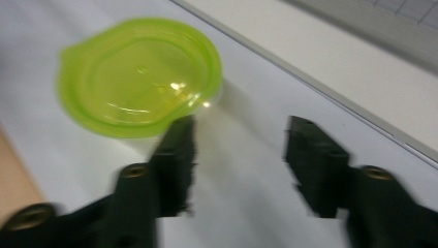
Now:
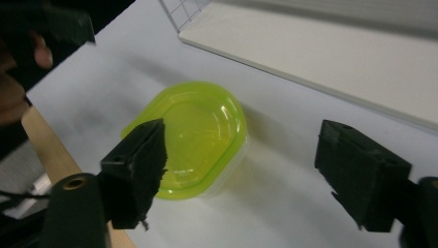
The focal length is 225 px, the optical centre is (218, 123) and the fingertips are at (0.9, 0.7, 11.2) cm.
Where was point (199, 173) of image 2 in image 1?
[150, 117]
